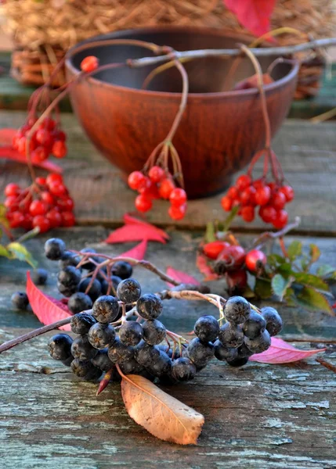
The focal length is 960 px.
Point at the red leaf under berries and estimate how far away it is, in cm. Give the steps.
Location: (283, 353)
Edge pixels: (250, 358), (324, 349)
Size in the image = √((324 - 250)² + (358 - 349)²) = 75 px
Real size ≈ 3.3 cm
Depth = focal length × real size / size in the image = 960 × 3.3 / 75 = 42.2 cm
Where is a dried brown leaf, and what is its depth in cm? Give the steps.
Location: (160, 411)
Edge pixels: (121, 384), (196, 437)
Size in the image = √((196 - 121)² + (437 - 384)²) = 92 px
Real size ≈ 3.7 cm
Depth = focal length × real size / size in the image = 960 × 3.7 / 92 = 38.6 cm
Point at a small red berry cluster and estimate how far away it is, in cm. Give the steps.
Location: (260, 199)
Edge pixels: (227, 193), (284, 205)
Size in the image = √((284 - 227)² + (205 - 193)²) = 58 px
Real size ≈ 3.1 cm
Depth = focal length × real size / size in the image = 960 × 3.1 / 58 = 51.3 cm
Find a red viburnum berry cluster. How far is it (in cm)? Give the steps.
Location: (39, 204)
Edge pixels: (5, 205), (73, 203)
Size in the image = √((73 - 5)² + (205 - 203)²) = 68 px
Real size ≈ 3.8 cm
Depth = focal length × real size / size in the image = 960 × 3.8 / 68 = 53.6 cm
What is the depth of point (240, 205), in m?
0.521
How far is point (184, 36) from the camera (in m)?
0.618
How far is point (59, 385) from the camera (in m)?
0.415
